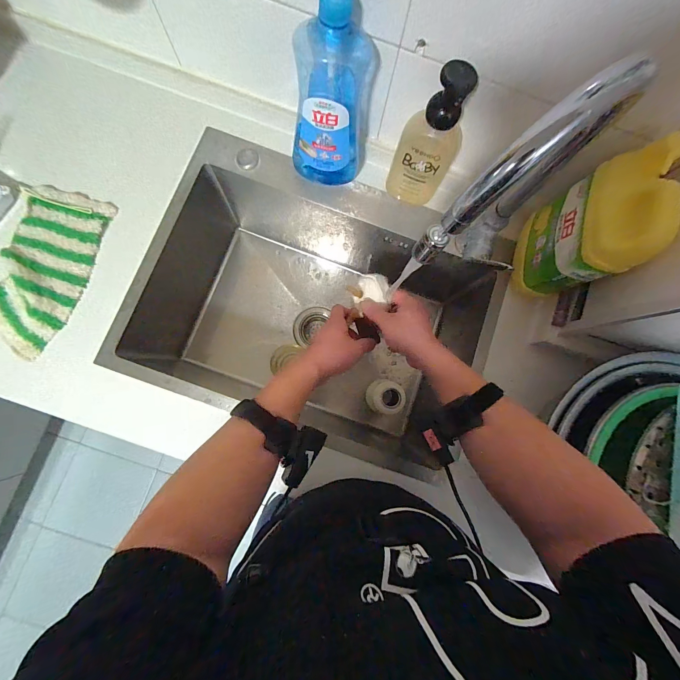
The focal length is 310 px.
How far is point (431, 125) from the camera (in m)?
0.426
